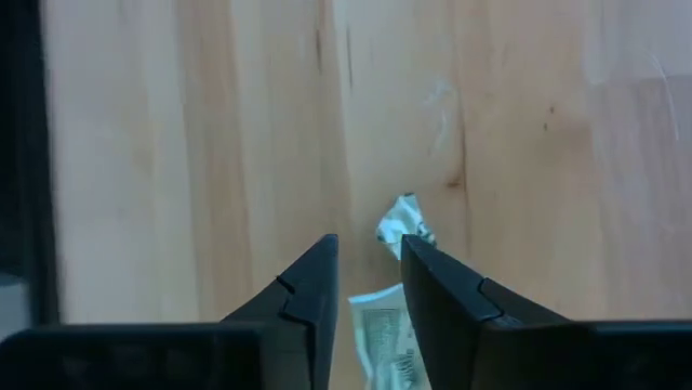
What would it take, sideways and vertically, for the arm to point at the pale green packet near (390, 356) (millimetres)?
It needs 6 mm right and 41 mm down.
